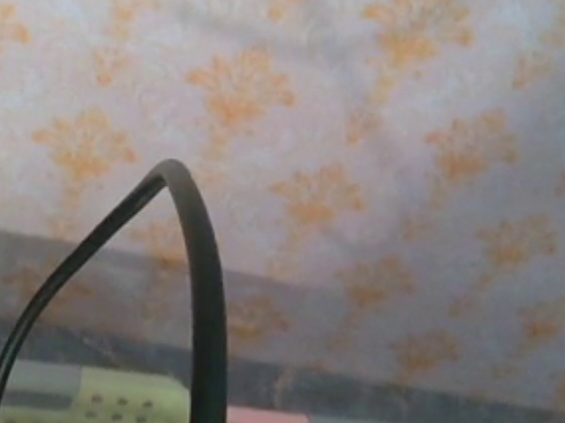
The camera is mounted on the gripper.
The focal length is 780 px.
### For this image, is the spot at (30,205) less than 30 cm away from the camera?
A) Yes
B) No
B

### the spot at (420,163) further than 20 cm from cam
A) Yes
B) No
A

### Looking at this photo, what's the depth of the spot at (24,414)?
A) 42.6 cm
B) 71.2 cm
A

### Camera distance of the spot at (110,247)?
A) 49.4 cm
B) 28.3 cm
A

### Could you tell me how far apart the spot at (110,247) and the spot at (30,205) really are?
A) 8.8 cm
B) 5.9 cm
B

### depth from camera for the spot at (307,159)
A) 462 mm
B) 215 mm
A

